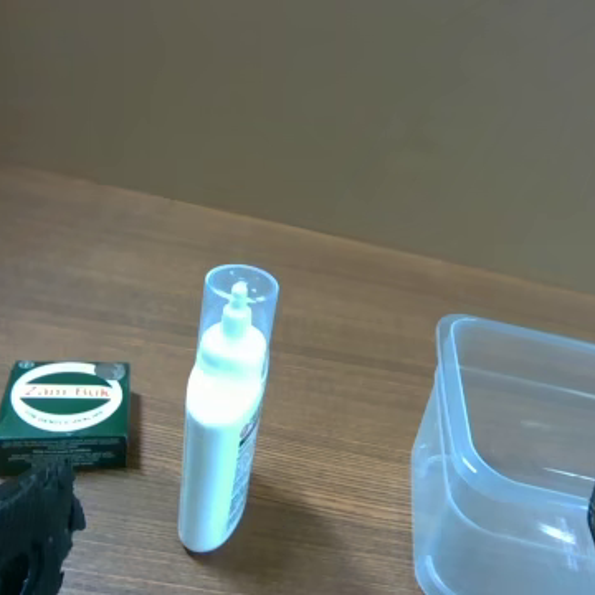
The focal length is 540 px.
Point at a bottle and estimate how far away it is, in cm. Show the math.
Pixel: (230, 371)
Edge pixels: (186, 403), (258, 415)
Span in pixels = sqrt((258 - 186)**2 + (415 - 403)**2) = 73 px
Actual span ~ 2.9 cm
Distance from the camera = focal length * actual span / span in pixels = 540 * 2.9 / 73 = 21.5 cm
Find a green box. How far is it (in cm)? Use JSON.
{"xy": [61, 420], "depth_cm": 27.6}
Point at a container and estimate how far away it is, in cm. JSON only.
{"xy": [551, 404], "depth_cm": 32.8}
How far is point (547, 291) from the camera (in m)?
0.61
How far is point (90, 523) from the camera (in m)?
0.26
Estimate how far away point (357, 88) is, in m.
0.53
